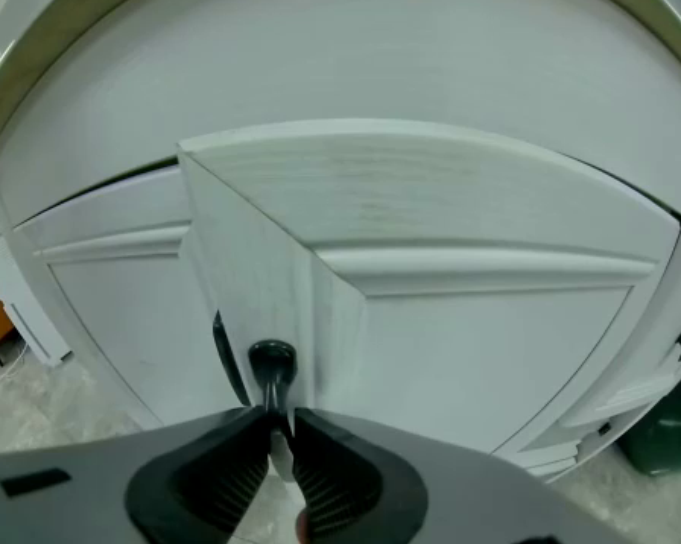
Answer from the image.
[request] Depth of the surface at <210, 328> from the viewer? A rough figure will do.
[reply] It's about 6 in away.
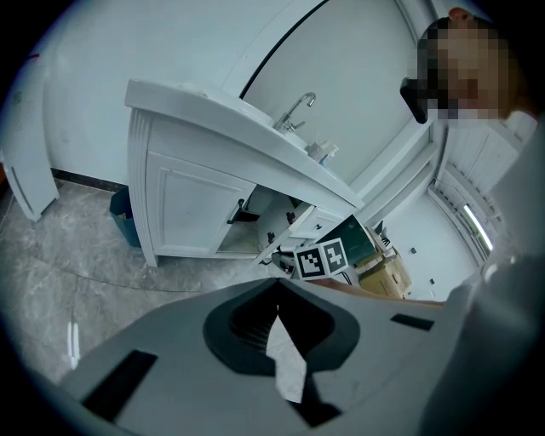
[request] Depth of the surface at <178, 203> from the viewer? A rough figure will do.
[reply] It's about 13 in away.
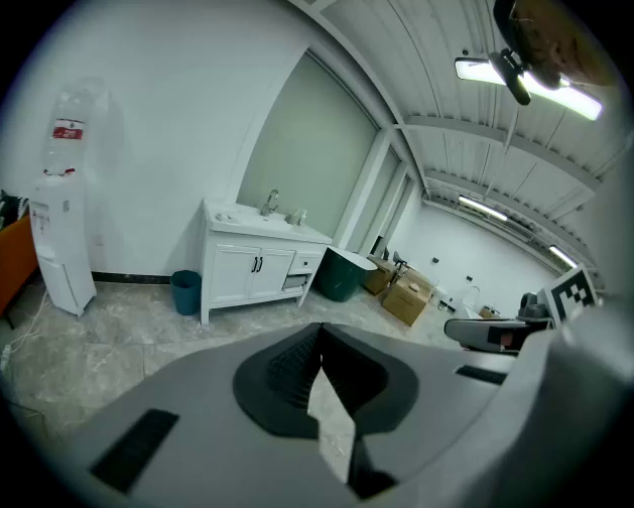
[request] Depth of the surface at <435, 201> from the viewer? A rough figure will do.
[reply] It's about 155 in away.
